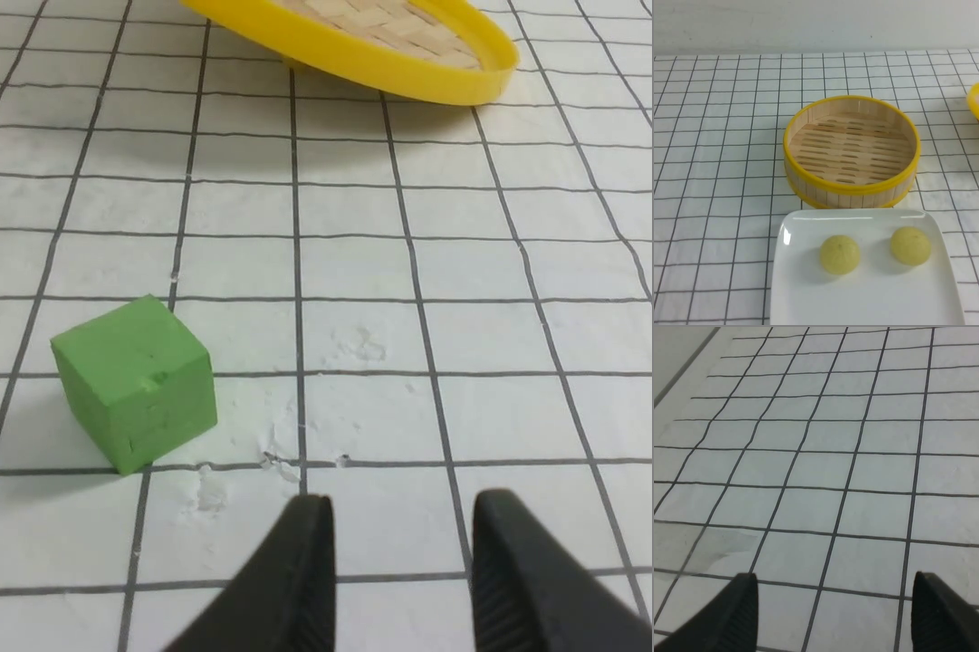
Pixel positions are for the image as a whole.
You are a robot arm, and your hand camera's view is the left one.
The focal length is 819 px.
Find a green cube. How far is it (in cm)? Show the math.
Position in the image: (136, 380)
Opposite edges: (106, 313), (174, 448)
Apparent span = √((174 - 106)² + (448 - 313)²) = 151 px
Physical span ≈ 4.6 cm
Depth = focal length × physical span / apparent span = 819 × 4.6 / 151 = 24.9 cm
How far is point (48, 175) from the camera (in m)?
0.362
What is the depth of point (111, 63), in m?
0.438
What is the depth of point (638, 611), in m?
0.232
